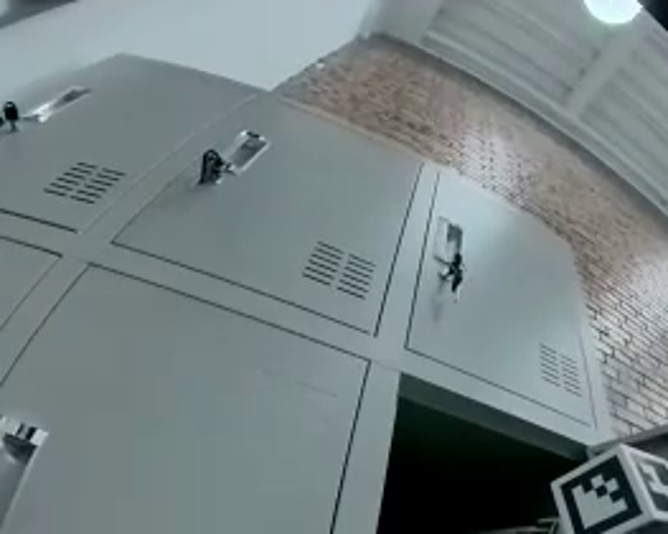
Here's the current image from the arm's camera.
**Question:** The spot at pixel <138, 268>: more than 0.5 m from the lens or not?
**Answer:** No.

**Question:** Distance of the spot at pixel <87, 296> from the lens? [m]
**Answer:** Roughly 0.312 m.

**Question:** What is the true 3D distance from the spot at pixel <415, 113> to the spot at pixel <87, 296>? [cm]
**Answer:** Roughly 214.1 cm.

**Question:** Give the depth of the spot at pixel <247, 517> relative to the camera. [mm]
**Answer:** Roughly 212 mm.

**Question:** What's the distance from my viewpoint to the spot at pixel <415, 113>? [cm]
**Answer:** Roughly 217.2 cm.

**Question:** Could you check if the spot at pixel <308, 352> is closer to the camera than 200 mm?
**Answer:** No.

